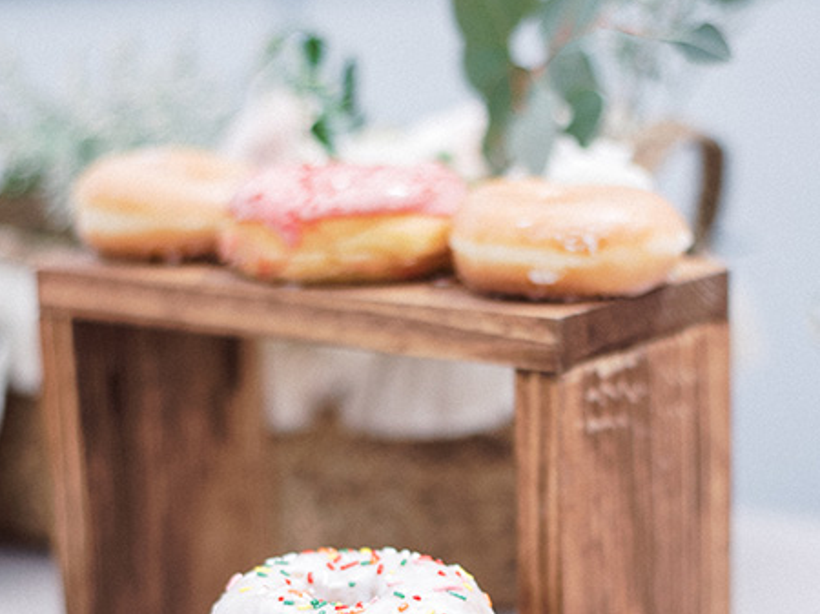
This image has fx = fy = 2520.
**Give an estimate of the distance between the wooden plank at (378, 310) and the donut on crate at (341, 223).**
3.7 centimeters.

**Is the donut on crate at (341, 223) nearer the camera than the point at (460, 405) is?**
Yes.

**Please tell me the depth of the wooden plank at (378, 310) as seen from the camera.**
89.1 centimeters.

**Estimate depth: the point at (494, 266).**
86.6 centimeters.

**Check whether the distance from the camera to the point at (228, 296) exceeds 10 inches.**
Yes.

